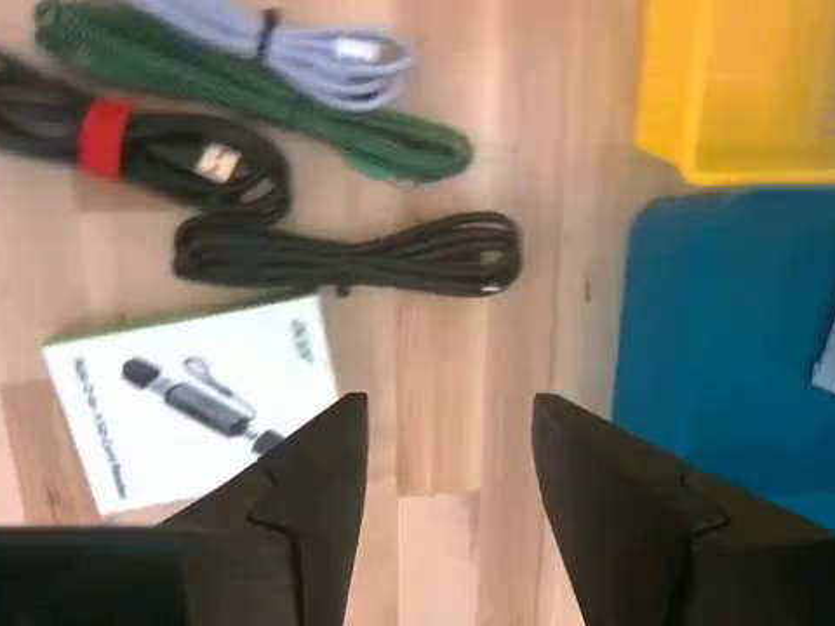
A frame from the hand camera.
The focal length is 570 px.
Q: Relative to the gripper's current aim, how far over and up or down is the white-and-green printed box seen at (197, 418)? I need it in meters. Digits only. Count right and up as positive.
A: (-0.099, -0.072)
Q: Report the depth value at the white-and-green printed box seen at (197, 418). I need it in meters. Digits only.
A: 0.245
